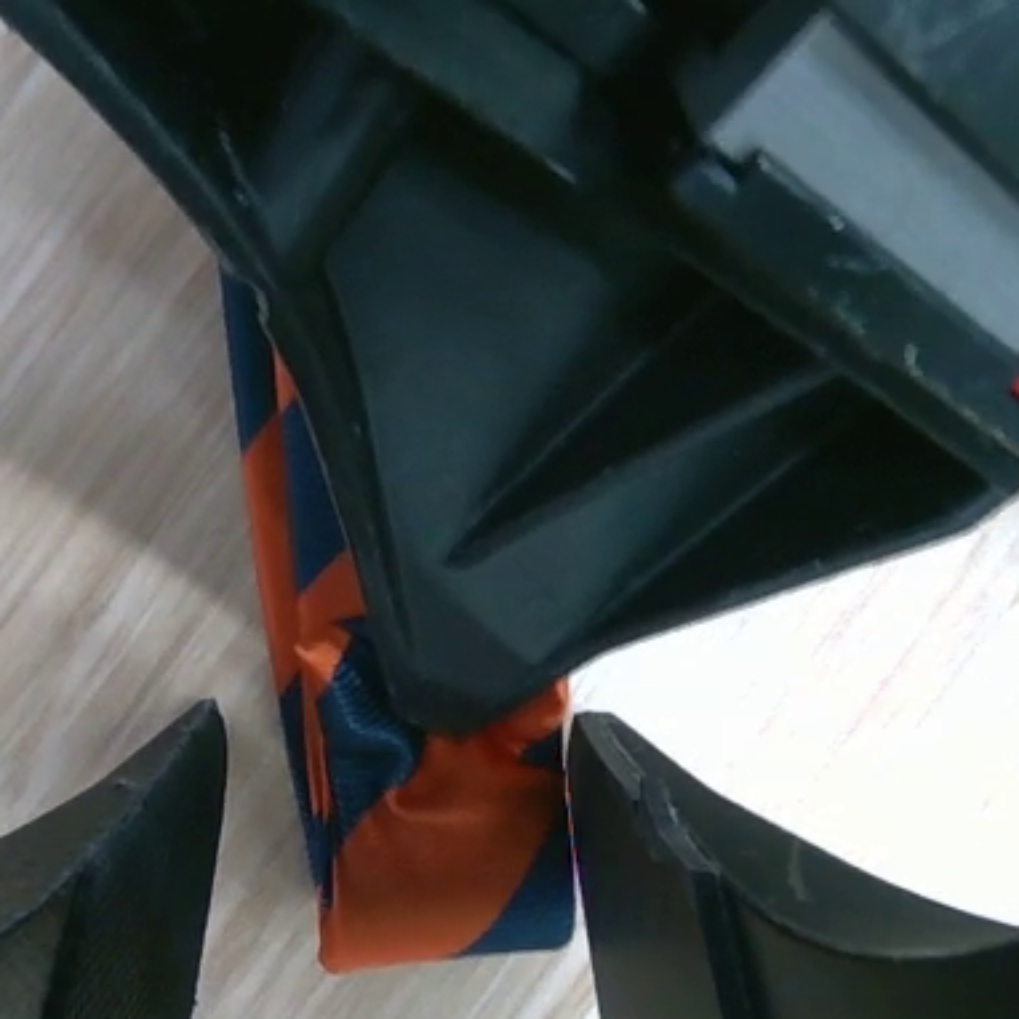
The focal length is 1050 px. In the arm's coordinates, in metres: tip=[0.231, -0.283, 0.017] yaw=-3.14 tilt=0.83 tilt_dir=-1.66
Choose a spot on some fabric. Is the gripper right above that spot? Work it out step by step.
Fabric: at (438, 844)
Spot straight below the gripper: (402, 723)
Error right in the picture ~ 0.004 m
Error up in the picture ~ -0.014 m
Picture right, in the arm's axes = (cos(yaw), sin(yaw)) = (cos(-3.14), sin(-3.14)) = (-1.000, -0.002)
Picture up, in the arm's axes = (-sin(yaw), cos(yaw)) = (0.002, -1.000)
Move = error right * picture right + error up * picture up = 0.004 * (-1.000, -0.002) + (-0.014) * (0.002, -1.000) = (-0.004, 0.014) m
Target = tip + move = (0.231, -0.283) + (-0.004, 0.014) = (0.227, -0.269) m
Length of the move = sqrt((-0.004)**2 + 0.014**2) = 0.015 m
Lined up (within 0.02 m)? 0.015 < 0.02, so yes
